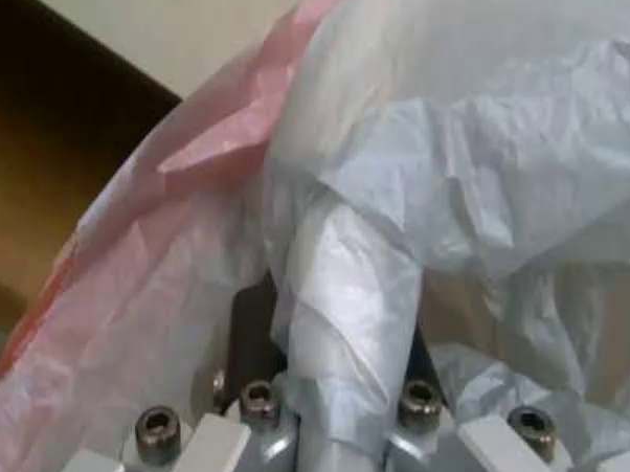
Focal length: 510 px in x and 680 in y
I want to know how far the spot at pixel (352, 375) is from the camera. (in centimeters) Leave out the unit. 9.7
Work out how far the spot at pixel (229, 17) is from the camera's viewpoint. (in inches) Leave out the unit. 11.4
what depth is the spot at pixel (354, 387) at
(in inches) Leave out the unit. 3.8
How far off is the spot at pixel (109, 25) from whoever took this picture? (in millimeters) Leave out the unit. 291
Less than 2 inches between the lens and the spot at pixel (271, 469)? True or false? false
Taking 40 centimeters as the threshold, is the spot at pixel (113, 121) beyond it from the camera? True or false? true
